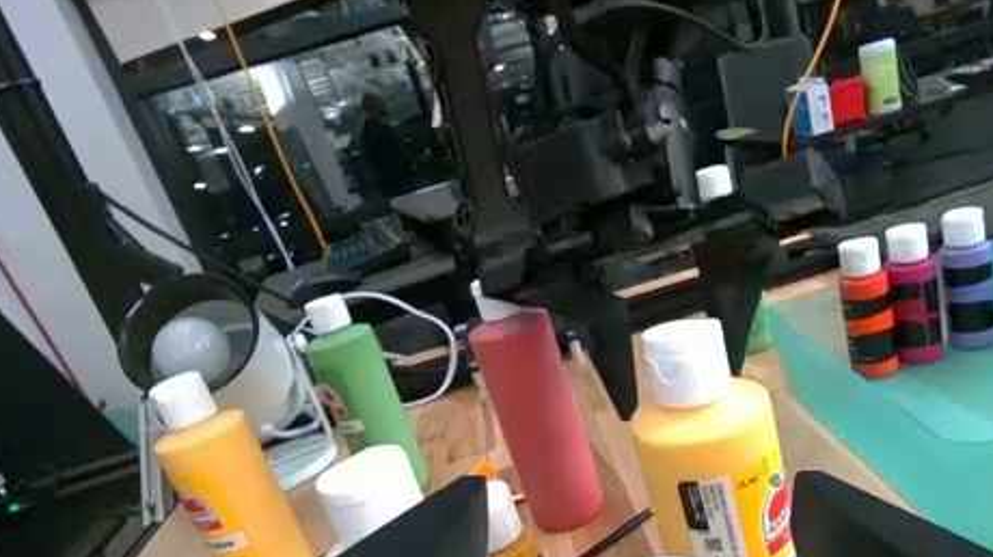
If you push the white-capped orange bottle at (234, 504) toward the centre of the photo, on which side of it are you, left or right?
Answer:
left
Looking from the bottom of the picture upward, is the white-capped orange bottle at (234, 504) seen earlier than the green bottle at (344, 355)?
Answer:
yes
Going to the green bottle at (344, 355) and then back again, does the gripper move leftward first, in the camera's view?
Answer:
yes
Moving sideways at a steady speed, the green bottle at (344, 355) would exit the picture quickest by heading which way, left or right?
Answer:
left
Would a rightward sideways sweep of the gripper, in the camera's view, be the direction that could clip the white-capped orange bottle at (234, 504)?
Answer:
no
